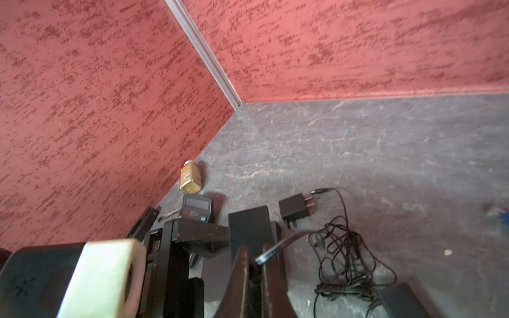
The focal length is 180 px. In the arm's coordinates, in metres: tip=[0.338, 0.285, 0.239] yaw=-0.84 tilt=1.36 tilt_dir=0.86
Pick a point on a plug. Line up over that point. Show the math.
Plug: pixel (264, 256)
Where the gripper would land: below the image
Error right in the image ~ 0.013 m
Error up in the image ~ -0.005 m (measured in the arm's xy plane; from this camera angle, the point appears above the landing spot)
Image right, in the arm's axes = (cos(yaw), sin(yaw)) = (cos(-0.84), sin(-0.84)) = (0.667, -0.745)
Image up, in the arm's axes = (-sin(yaw), cos(yaw)) = (0.745, 0.667)
Move = error right * image right + error up * image up = 0.013 * (0.667, -0.745) + (-0.005) * (0.745, 0.667) = (0.005, -0.013) m
Target = tip + move = (0.338, 0.285) + (0.005, -0.013) = (0.343, 0.272) m
Distance to move = sqrt(0.005**2 + (-0.013)**2) = 0.014 m
Lined up to begin with (within 0.02 m)? 0.014 < 0.02, so yes
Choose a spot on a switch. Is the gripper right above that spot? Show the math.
Switch: pixel (249, 228)
Where the gripper would land: below the image
Error right in the image ~ -0.005 m
Error up in the image ~ 0.020 m
Image right, in the arm's axes = (cos(yaw), sin(yaw)) = (cos(-0.84), sin(-0.84)) = (0.667, -0.745)
Image up, in the arm's axes = (-sin(yaw), cos(yaw)) = (0.745, 0.667)
Move = error right * image right + error up * image up = -0.005 * (0.667, -0.745) + 0.020 * (0.745, 0.667) = (0.012, 0.017) m
Target = tip + move = (0.338, 0.285) + (0.012, 0.017) = (0.350, 0.302) m
Distance to move = sqrt(0.012**2 + 0.017**2) = 0.021 m
Lined up (within 0.02 m)? 0.021 >= 0.02, so no
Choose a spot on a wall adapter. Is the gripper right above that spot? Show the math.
Wall adapter: pixel (294, 209)
Where the gripper would land: below the image
Error right in the image ~ -0.021 m
Error up in the image ~ 0.145 m
Image right, in the arm's axes = (cos(yaw), sin(yaw)) = (cos(-0.84), sin(-0.84)) = (0.667, -0.745)
Image up, in the arm's axes = (-sin(yaw), cos(yaw)) = (0.745, 0.667)
Move = error right * image right + error up * image up = -0.021 * (0.667, -0.745) + 0.145 * (0.745, 0.667) = (0.094, 0.112) m
Target = tip + move = (0.338, 0.285) + (0.094, 0.112) = (0.432, 0.397) m
Distance to move = sqrt(0.094**2 + 0.112**2) = 0.146 m
Lined up (within 0.02 m)? 0.146 >= 0.02, so no
